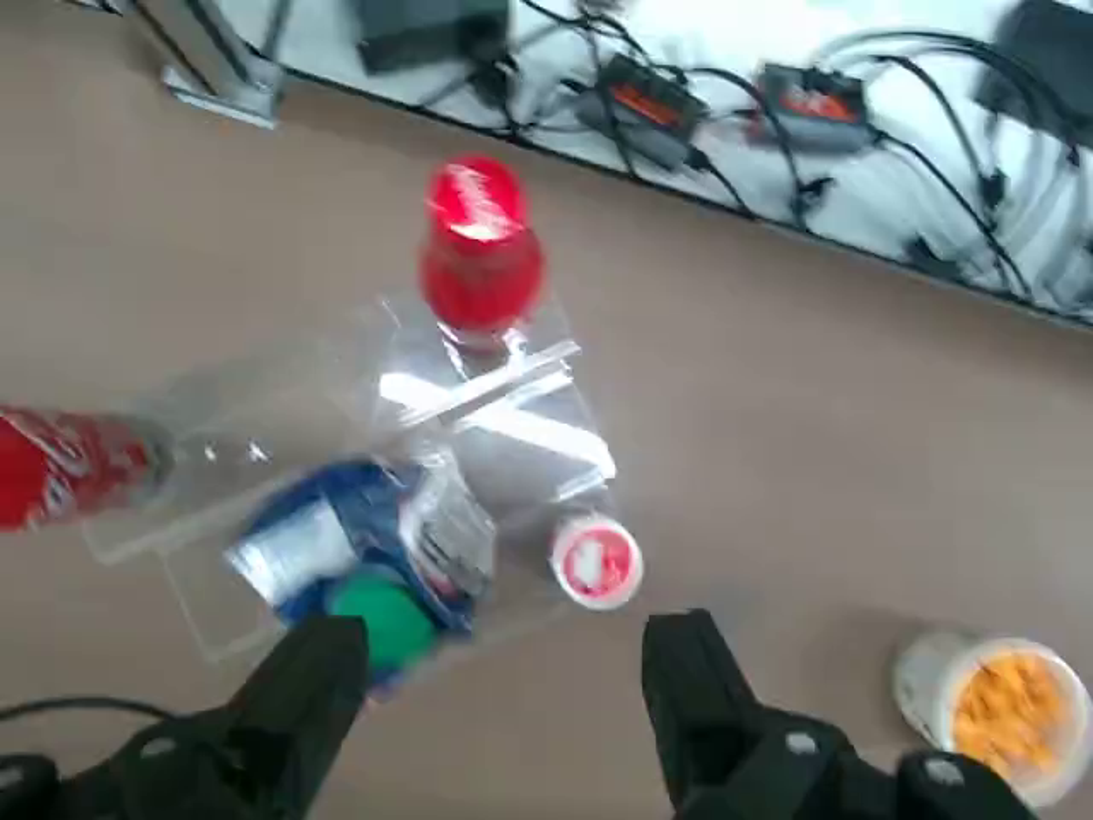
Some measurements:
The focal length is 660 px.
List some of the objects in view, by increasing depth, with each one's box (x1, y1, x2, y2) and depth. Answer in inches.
red coca-cola bottle: [422, 157, 545, 352], 8.1 in
red coca-cola bottle: [0, 405, 171, 531], 10.1 in
small white red container: [552, 514, 644, 610], 16.3 in
cup of orange snacks: [893, 630, 1093, 808], 19.5 in
black power adapter: [574, 55, 709, 171], 20.4 in
clear plastic bag: [157, 297, 615, 663], 20.6 in
black power adapter: [746, 63, 874, 155], 20.7 in

